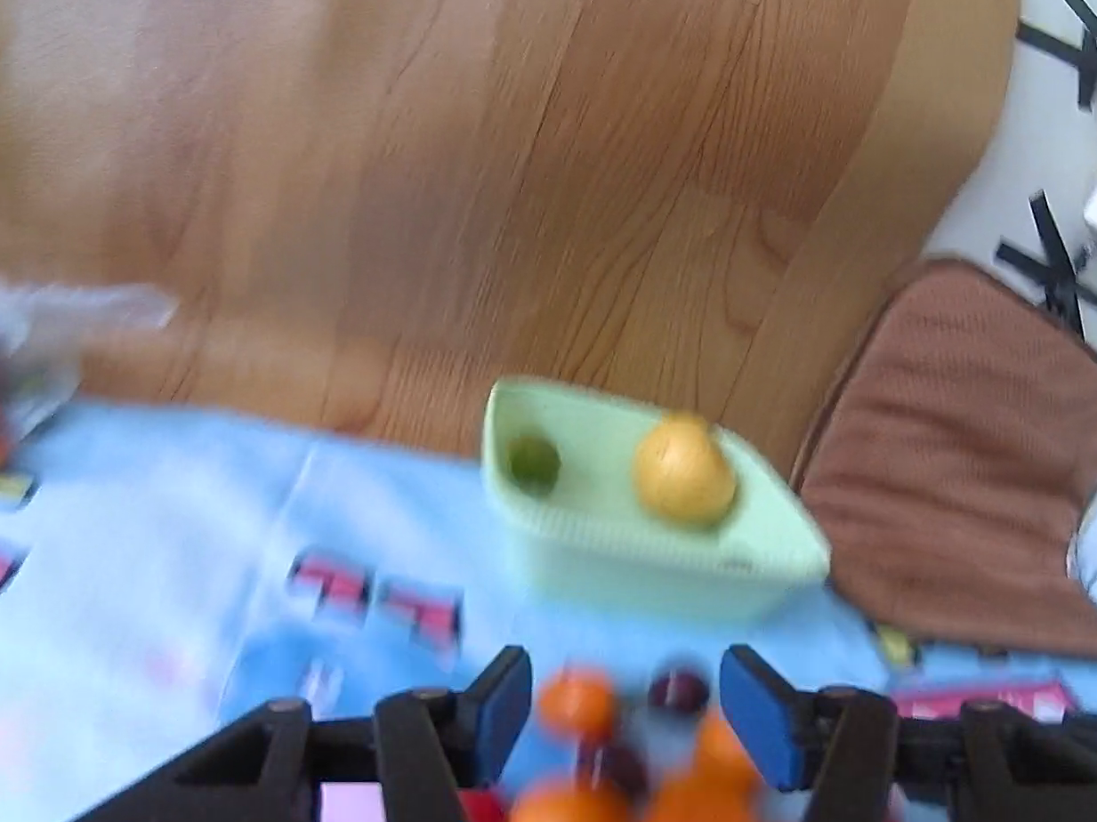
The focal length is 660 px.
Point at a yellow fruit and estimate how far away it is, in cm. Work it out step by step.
Position in the image: (683, 470)
Edges: (654, 426), (709, 527)
Size in the image = sqrt((709 - 654)^2 + (527 - 426)^2) = 115 px
Physical size: about 6.8 cm
Depth = focal length * physical size / size in the image = 660 * 6.8 / 115 = 39.0 cm
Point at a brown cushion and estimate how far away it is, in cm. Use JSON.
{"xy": [965, 465], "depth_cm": 50.6}
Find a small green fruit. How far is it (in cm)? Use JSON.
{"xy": [532, 463], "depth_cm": 39.1}
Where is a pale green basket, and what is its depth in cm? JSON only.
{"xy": [672, 559], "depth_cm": 27.7}
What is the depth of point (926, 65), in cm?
31.3
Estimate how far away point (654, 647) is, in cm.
30.1
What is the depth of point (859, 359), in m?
0.446
